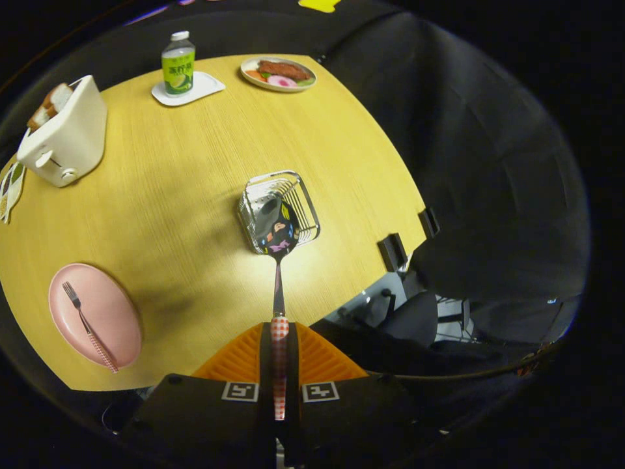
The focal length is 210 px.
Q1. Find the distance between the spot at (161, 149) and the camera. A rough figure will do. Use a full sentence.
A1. In this image, the depth of the spot at (161, 149) is roughly 0.28 meters.

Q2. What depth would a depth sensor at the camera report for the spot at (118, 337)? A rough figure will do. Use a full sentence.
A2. The camera is separated from the spot at (118, 337) by 0.19 meters.

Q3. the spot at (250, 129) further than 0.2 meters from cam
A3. yes

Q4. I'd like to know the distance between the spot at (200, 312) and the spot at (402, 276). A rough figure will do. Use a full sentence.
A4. In the real scene, the spot at (200, 312) and the spot at (402, 276) are separated by 1.45 meters, point to point.

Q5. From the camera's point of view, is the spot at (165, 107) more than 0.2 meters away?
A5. yes

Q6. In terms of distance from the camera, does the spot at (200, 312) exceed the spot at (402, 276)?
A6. no

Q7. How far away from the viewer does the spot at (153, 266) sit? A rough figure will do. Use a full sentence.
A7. Looking through the camera, the spot at (153, 266) is about 0.25 meters away.

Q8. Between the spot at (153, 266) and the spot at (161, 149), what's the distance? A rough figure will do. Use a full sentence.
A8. The estimated distance from the spot at (161, 149) to the spot at (153, 266) is 0.23 meters.

